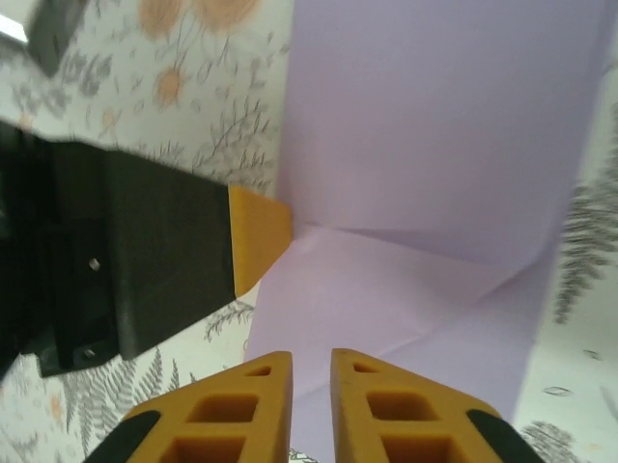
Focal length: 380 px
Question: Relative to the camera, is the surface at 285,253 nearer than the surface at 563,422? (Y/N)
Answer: N

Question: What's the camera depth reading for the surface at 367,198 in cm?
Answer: 13.5 centimetres

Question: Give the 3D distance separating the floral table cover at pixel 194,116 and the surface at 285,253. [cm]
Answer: 7.7 centimetres

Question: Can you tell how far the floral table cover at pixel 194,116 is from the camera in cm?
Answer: 17.2 centimetres

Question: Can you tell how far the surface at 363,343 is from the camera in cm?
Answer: 13.9 centimetres

